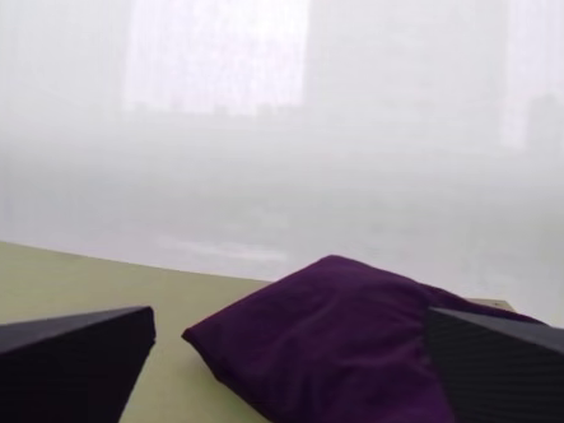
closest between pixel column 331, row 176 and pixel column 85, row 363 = pixel column 85, row 363
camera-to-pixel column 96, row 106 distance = 668mm
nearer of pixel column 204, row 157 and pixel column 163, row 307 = pixel column 163, row 307
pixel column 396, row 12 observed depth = 591mm
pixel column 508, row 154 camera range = 615mm
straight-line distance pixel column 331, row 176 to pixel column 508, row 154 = 284mm
